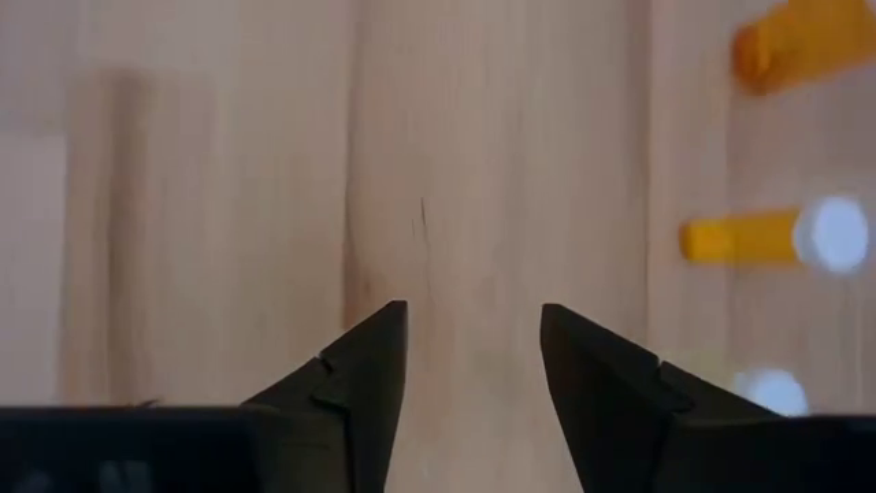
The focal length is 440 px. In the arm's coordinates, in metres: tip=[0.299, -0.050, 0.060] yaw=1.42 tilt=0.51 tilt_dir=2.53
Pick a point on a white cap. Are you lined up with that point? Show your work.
White cap: pixel (831, 230)
Spot straight below the gripper: (423, 316)
Gap right in the picture ≈ 0.140 m
Gap up in the picture ≈ 0.030 m
Picture right, in the arm's axes = (cos(yaw), sin(yaw)) = (cos(1.42), sin(1.42)) = (0.150, 0.989)
Picture up, in the arm's axes = (-sin(yaw), cos(yaw)) = (-0.989, 0.150)
Move = gap right · picture right + gap up · picture up = 0.140 · (0.150, 0.989) + 0.030 · (-0.989, 0.150) = (-0.009, 0.143) m
New position = tip + move = (0.299, -0.050) + (-0.009, 0.143) = (0.290, 0.093) m
Distance to move = √((-0.009)² + 0.143²) = 0.143 m
Lined up (within 0.02 m)? 0.143 ≥ 0.02, so no
